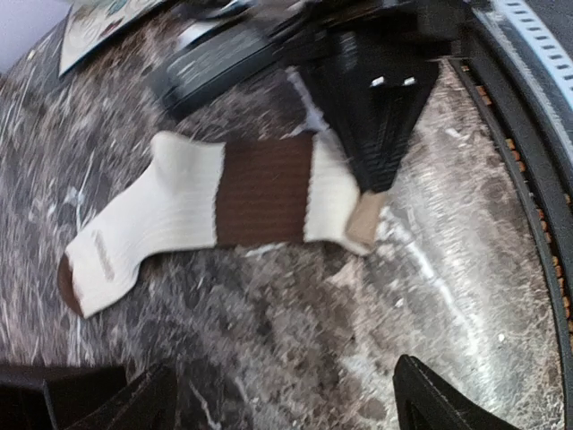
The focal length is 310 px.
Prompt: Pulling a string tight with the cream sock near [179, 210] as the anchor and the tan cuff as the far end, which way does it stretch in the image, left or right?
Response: right

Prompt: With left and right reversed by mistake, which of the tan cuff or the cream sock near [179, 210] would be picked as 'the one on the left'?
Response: the tan cuff

